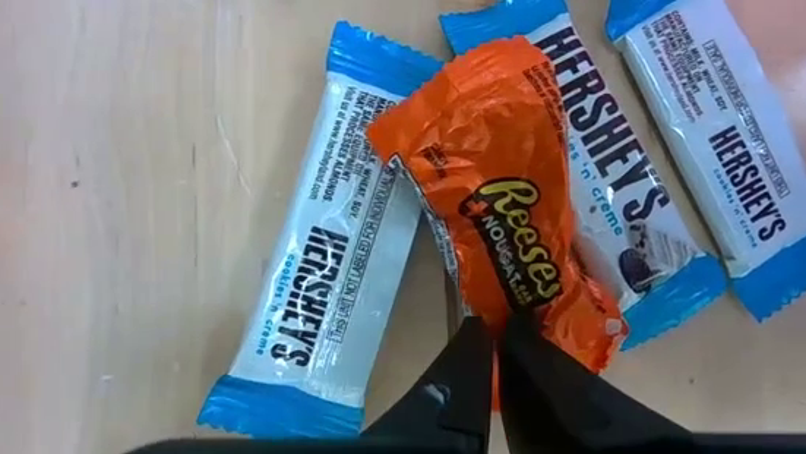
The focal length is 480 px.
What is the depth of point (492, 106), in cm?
10.2
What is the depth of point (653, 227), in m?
0.124
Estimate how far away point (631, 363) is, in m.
0.130
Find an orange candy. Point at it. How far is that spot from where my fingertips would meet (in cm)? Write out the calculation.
Where the fingertips would meet: at (502, 343), depth ≈ 10.9 cm
Orange candy: at (474, 139), depth ≈ 10.3 cm
Ahead = object depth − fingertip depth = 10.3 − 10.9 = -0.6 cm
Right of the fingertips ≈ -0.7 cm
Down from the fingertips ≈ -4.5 cm
Distance = √(ahead² + right² + down²) = √((-0.6)² + (-0.7)² + (-4.5)²) = 4.6 cm
